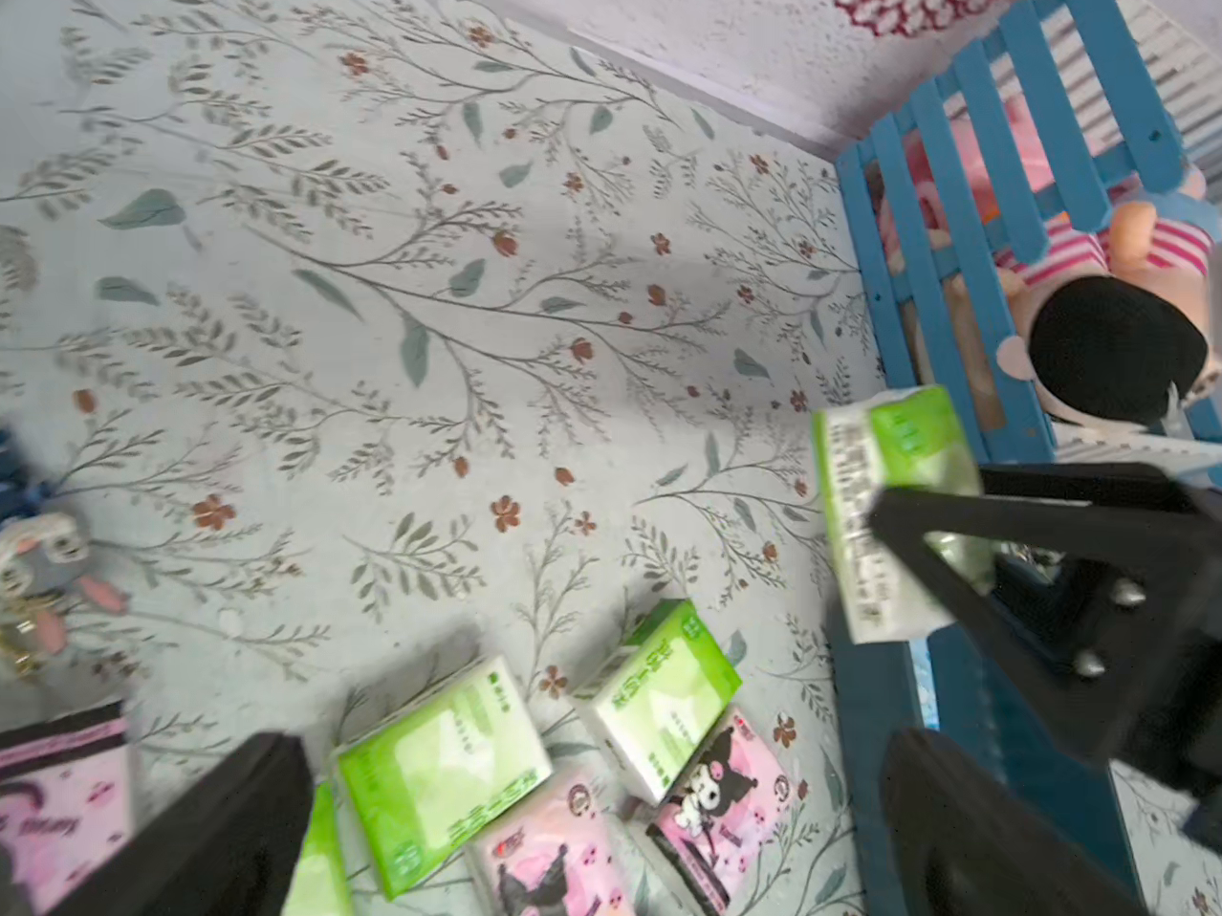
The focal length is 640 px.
Query: In the camera's image, would moving the green-and-white tissue pack at pixel column 889, row 440 straight to the left head it toward the pink pack at pixel column 545, row 866?
Result: yes
Query: If the gripper were directly over the green pack at pixel column 653, row 703 but should be over the green-and-white tissue pack at pixel column 889, row 440, which way should it shift to correct the error, left or right?
Result: right
Query: With depth measured from the camera, does `depth(the green pack at pixel column 653, row 703) > depth(the green-and-white tissue pack at pixel column 889, row 440)` hold?
Result: yes
Query: If the green-and-white tissue pack at pixel column 889, row 440 is ranked as less distant from the camera than the green pack at pixel column 653, row 703, is that ranking wrong or correct?
Result: correct
